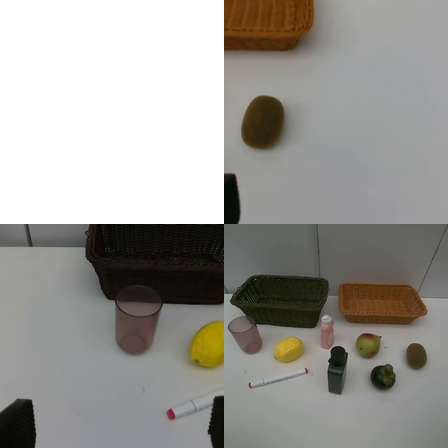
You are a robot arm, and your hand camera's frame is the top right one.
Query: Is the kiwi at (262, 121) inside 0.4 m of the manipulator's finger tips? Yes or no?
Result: yes
